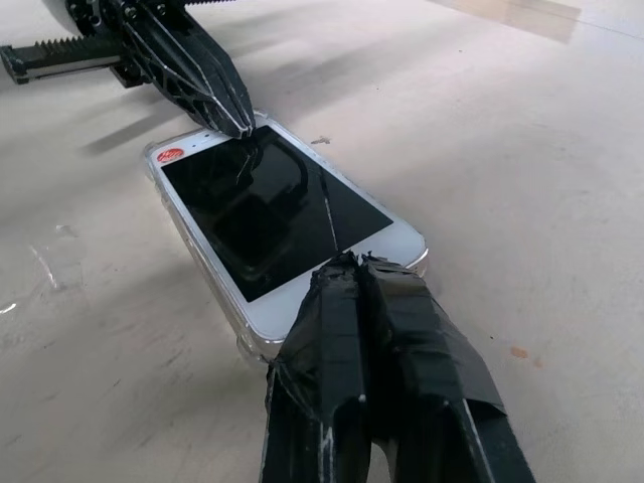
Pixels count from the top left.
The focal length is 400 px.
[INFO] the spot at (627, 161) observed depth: 15.9 centimeters
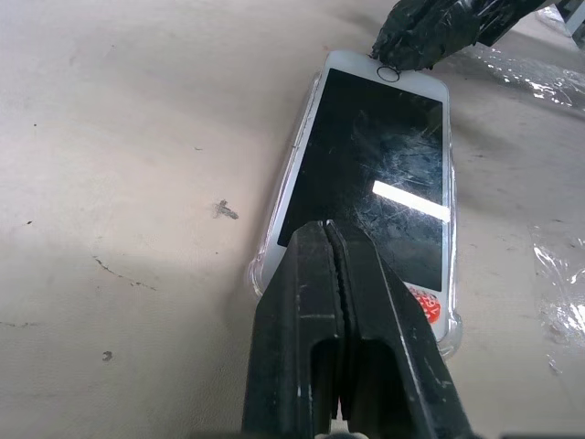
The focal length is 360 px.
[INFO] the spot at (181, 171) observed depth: 11.5 centimeters
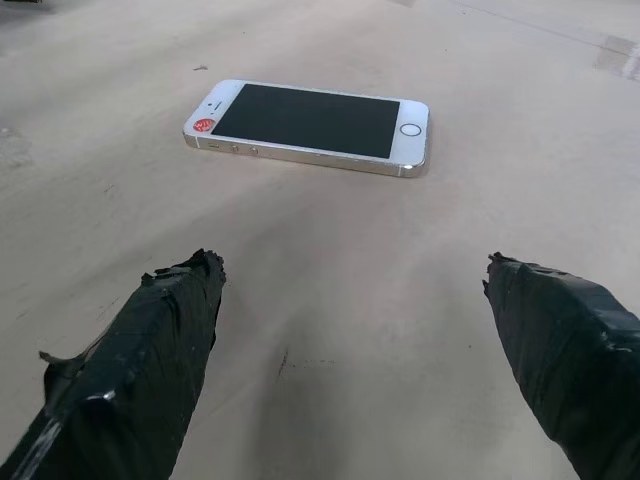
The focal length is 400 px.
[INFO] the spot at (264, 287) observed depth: 13.7 centimeters
